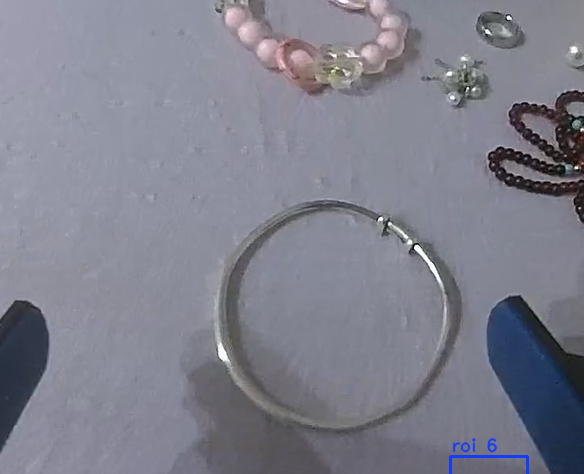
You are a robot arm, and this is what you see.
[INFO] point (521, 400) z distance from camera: 0.097 m
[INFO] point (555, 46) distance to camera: 0.223 m
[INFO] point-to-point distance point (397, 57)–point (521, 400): 0.155 m
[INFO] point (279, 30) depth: 0.216 m
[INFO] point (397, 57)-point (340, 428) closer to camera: Point (340, 428)
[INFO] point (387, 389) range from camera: 0.145 m
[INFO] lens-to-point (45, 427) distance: 0.133 m
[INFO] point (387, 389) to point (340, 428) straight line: 0.018 m
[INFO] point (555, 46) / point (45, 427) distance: 0.262 m
